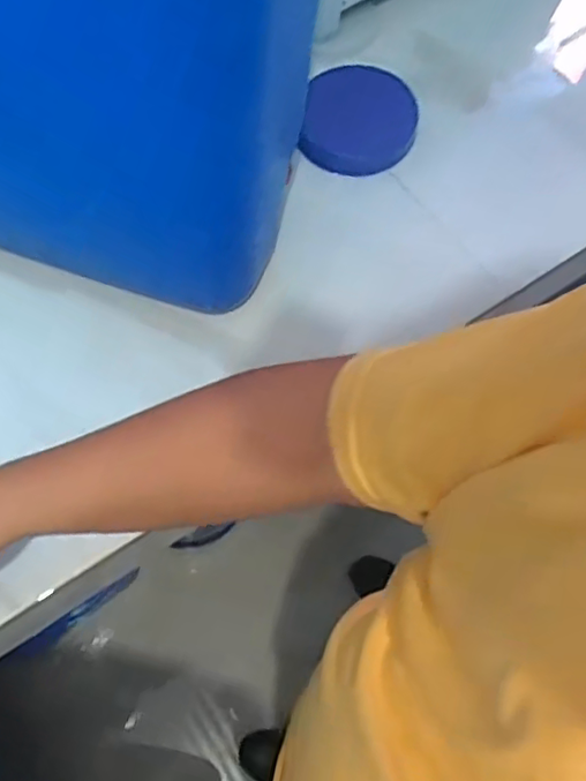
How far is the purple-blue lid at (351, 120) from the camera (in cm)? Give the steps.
Edge pixels: (302, 121), (418, 121)
Physical size ≈ 11.4 cm
Size in pixels = 418 - 302 = 116 px
Focal length ≈ 700 px
Distance = focal length × physical size / size in pixels = 700 × 11.4 / 116 = 68.8 cm
